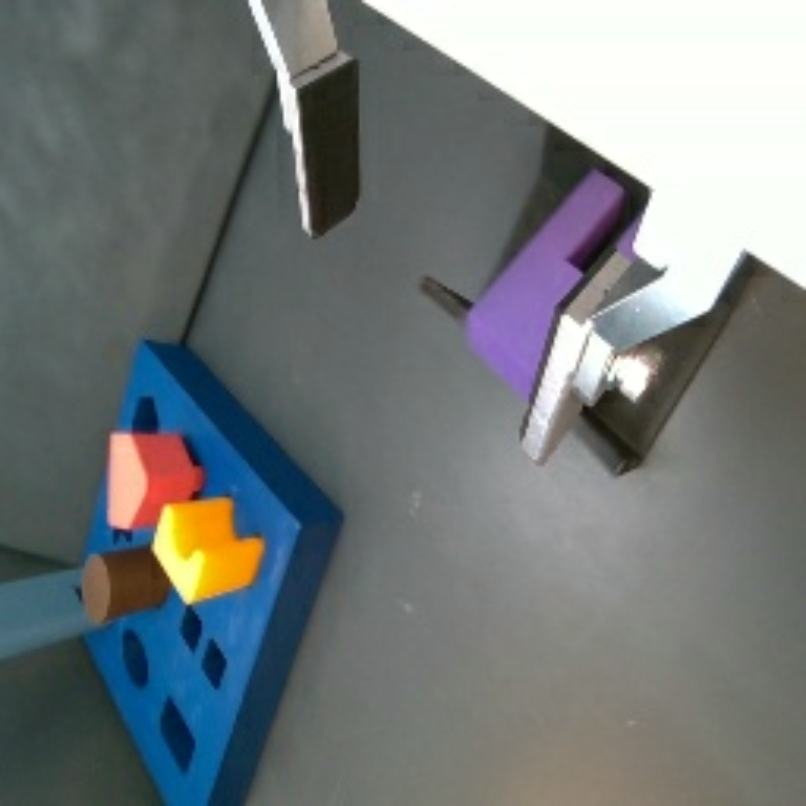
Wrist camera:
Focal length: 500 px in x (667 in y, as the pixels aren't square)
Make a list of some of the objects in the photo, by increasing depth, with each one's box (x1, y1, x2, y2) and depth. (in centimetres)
1. purple block: [466, 170, 627, 400]; 23.1 cm
2. yellow block: [151, 497, 264, 604]; 34.1 cm
3. red block: [107, 431, 205, 529]; 34.8 cm
4. brown cylinder: [82, 548, 170, 623]; 37.3 cm
5. blue shape sorting board: [85, 343, 340, 806]; 38.4 cm

